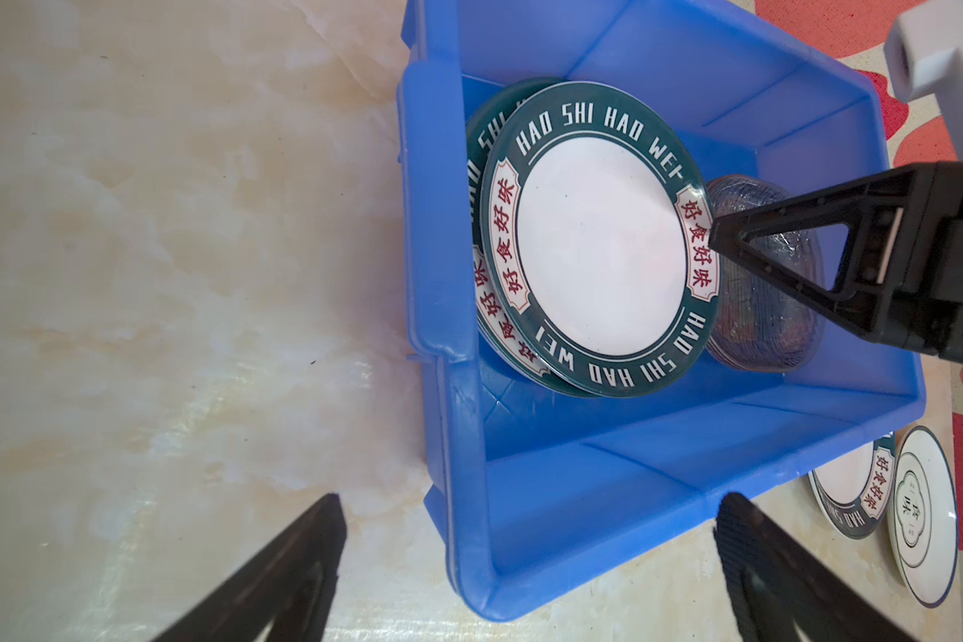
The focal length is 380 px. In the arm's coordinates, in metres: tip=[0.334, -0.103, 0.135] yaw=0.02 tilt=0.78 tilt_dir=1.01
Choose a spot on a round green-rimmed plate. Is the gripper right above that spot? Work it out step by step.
Round green-rimmed plate: pixel (595, 218)
Where the gripper would land: (487, 482)
Error right in the picture ~ 0.097 m
Error up in the picture ~ 0.115 m
Picture right, in the arm's axes = (cos(yaw), sin(yaw)) = (cos(0.02), sin(0.02)) = (1.000, 0.020)
Picture up, in the arm's axes = (-sin(yaw), cos(yaw)) = (-0.020, 1.000)
Move = error right * picture right + error up * picture up = 0.097 * (1.000, 0.020) + 0.115 * (-0.020, 1.000) = (0.095, 0.117) m
Goal = tip + move = (0.334, -0.103) + (0.095, 0.117) = (0.429, 0.014) m
Distance to move = sqrt(0.095**2 + 0.117**2) = 0.151 m
Lined up (within 0.02 m)? 0.151 >= 0.02, so no
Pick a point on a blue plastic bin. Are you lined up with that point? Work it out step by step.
Blue plastic bin: pixel (573, 14)
Where the gripper would land: (487, 482)
Error right in the picture ~ 0.055 m
Error up in the picture ~ 0.200 m
Picture right, in the arm's axes = (cos(yaw), sin(yaw)) = (cos(0.02), sin(0.02)) = (1.000, 0.020)
Picture up, in the arm's axes = (-sin(yaw), cos(yaw)) = (-0.020, 1.000)
Move = error right * picture right + error up * picture up = 0.055 * (1.000, 0.020) + 0.200 * (-0.020, 1.000) = (0.051, 0.201) m
Goal = tip + move = (0.334, -0.103) + (0.051, 0.201) = (0.385, 0.098) m
Distance to move = sqrt(0.051**2 + 0.201**2) = 0.207 m
Lined up (within 0.02 m)? 0.207 >= 0.02, so no
